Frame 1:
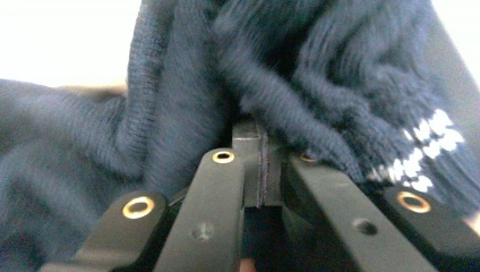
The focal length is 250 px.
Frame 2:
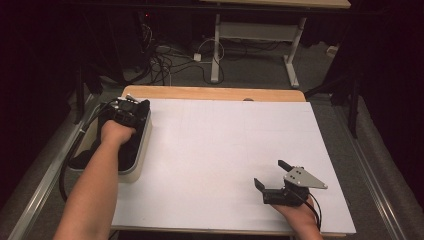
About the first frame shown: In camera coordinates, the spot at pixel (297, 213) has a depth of 0.075 metres.
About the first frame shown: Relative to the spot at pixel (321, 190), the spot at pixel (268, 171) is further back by 0.029 metres.
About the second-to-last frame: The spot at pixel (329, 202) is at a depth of 0.061 metres.
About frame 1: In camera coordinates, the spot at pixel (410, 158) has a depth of 0.077 metres.
